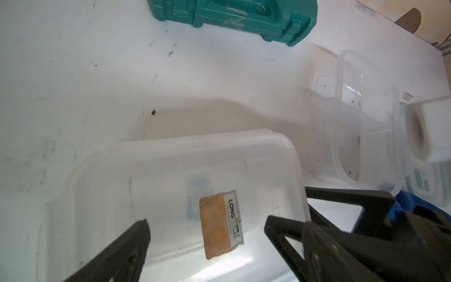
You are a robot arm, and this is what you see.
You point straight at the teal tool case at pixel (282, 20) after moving 8.1 centimetres to the right and 13.0 centimetres up.
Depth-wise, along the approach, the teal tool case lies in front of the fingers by 20.5 centimetres.
